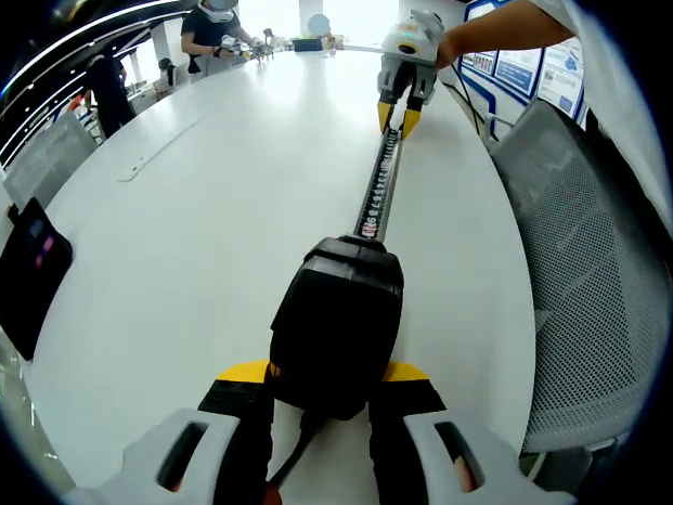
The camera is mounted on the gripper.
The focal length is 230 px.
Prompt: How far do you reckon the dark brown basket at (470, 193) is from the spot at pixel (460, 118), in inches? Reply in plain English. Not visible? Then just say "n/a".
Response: n/a

Prompt: what is distance of the spot at pixel (288, 210) to the camera
(Unit: inches) Reply in plain English.
Response: 8.3 inches or so.

